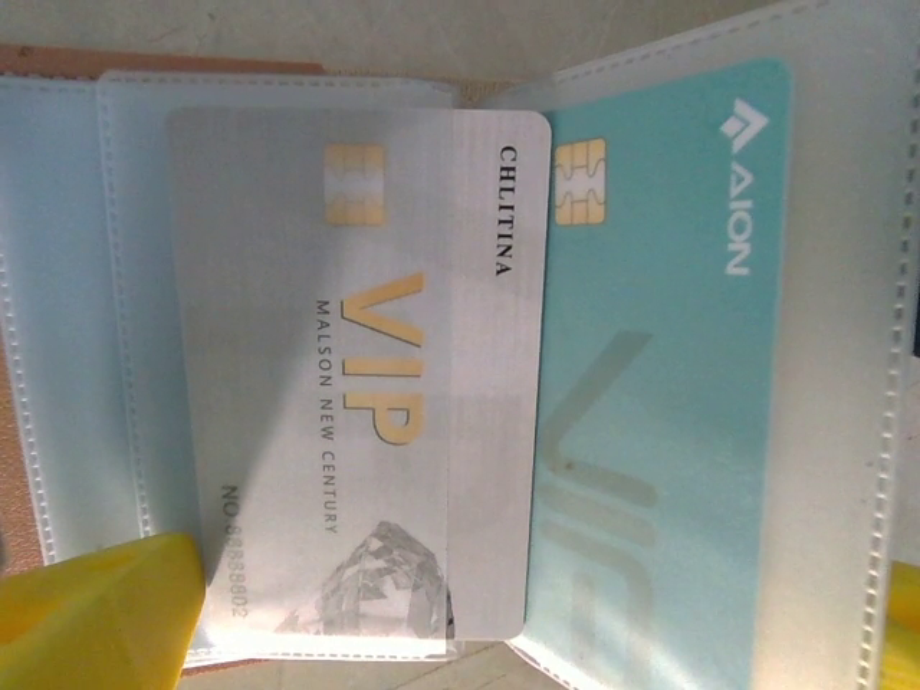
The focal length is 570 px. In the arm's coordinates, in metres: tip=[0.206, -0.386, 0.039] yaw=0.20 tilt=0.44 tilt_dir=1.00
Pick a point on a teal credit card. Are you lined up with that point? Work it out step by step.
Teal credit card: at (611, 495)
Where the gripper would land: (445, 544)
Error right in the picture ≈ 0.020 m
Error up in the picture ≈ 0.013 m
Picture right, in the arm's axes = (cos(yaw), sin(yaw)) = (cos(0.20), sin(0.20)) = (0.980, 0.199)
Picture up, in the arm's axes = (-sin(yaw), cos(yaw)) = (-0.199, 0.980)
Move = error right × picture right + error up × picture up = 0.020 × (0.980, 0.199) + 0.013 × (-0.199, 0.980) = (0.017, 0.017) m
Goal = tip + move = (0.206, -0.386) + (0.017, 0.017) = (0.223, -0.369) m
Length of the move = √(0.017² + 0.017²) = 0.024 m
Lined up (within 0.02 m)? 0.024 ≥ 0.02, so no
